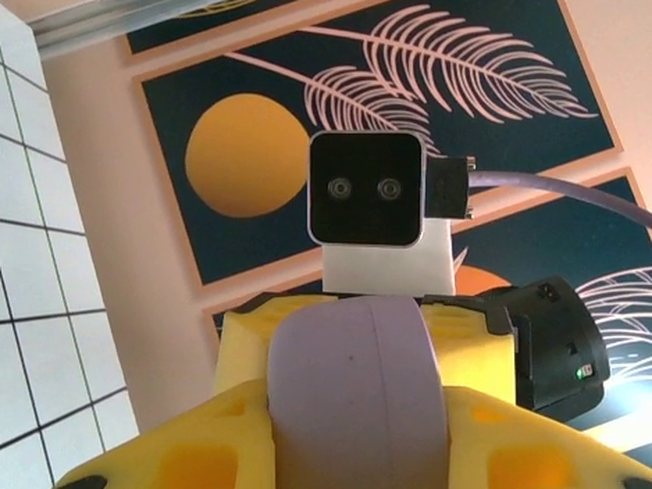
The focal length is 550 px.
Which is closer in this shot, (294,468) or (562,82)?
(294,468)

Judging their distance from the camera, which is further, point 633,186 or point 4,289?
point 633,186

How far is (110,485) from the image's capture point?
2.53 inches

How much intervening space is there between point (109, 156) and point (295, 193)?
10.63 inches

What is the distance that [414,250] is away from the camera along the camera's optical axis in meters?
0.214

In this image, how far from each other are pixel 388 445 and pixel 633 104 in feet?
2.813

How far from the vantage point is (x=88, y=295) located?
67.1 cm

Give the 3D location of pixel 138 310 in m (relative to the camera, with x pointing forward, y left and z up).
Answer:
(0.769, 0.257, -0.090)

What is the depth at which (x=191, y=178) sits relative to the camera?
0.781m

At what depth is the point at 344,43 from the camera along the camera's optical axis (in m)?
0.784

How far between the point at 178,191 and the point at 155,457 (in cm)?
74.1

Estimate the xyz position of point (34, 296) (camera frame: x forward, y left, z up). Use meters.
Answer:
(0.559, 0.292, -0.052)

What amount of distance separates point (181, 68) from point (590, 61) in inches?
23.47

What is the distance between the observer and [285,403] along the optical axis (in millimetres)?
79

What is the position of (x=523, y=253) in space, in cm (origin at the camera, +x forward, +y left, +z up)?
(75.9, -27.6, -1.2)

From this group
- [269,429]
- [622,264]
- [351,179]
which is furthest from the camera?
[622,264]

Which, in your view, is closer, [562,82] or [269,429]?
[269,429]

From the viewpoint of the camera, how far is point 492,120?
0.775 meters

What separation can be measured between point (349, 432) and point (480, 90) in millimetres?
775

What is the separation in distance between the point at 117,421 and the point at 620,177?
29.00 inches

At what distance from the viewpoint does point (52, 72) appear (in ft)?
2.598

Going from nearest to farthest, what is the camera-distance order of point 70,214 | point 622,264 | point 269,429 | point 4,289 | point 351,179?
point 269,429 → point 351,179 → point 4,289 → point 70,214 → point 622,264

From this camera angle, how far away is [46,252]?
60.8cm
